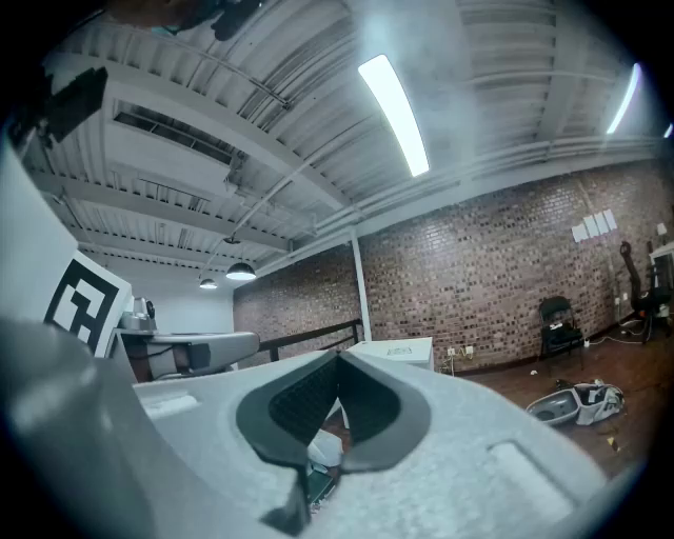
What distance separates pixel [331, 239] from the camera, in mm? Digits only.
3109
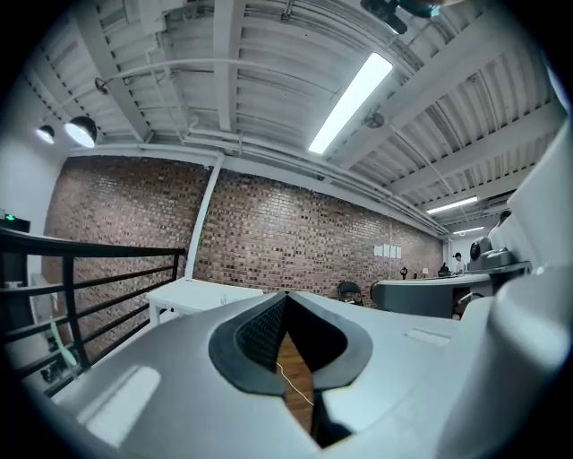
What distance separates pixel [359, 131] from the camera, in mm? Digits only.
1592
